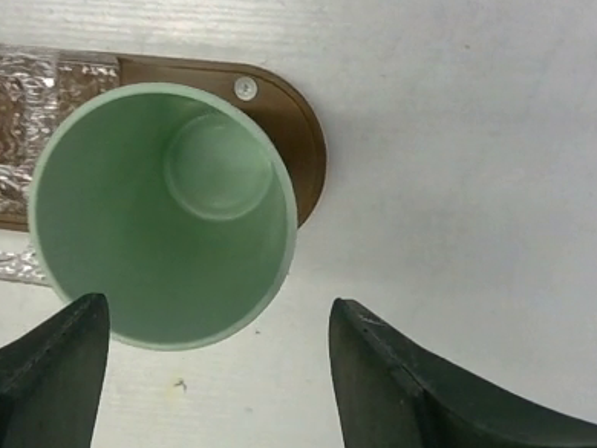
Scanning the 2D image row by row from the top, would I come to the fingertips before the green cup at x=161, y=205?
no
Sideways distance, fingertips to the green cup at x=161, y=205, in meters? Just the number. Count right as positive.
-0.030
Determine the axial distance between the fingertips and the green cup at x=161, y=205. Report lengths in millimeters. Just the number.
125
